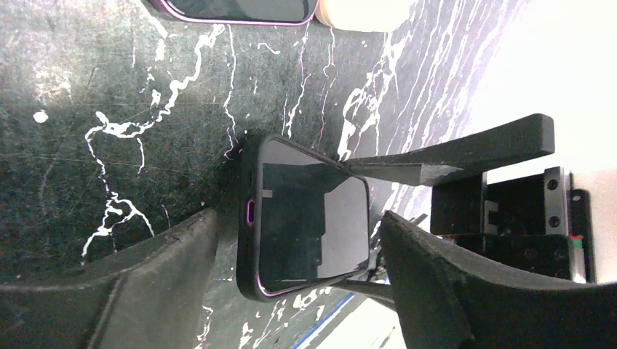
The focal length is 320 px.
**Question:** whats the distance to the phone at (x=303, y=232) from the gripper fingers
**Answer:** ~15 mm

